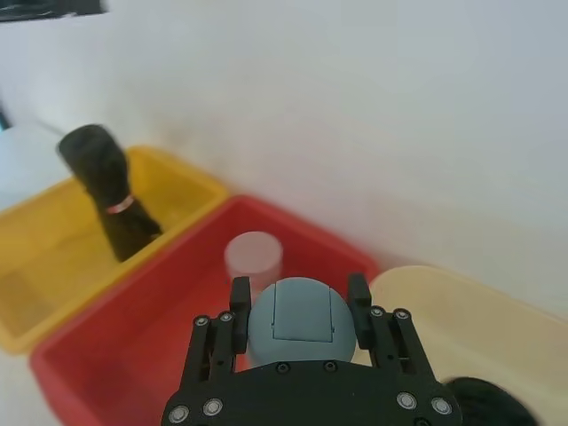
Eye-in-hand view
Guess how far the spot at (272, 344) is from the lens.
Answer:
14.4 centimeters.
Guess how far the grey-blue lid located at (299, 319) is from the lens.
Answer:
15.0 centimeters.
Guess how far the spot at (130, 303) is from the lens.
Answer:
31.5 centimeters.
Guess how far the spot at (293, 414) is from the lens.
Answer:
9.6 centimeters.
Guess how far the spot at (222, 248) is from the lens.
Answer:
39.5 centimeters.
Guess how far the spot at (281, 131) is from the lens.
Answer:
33.5 centimeters.
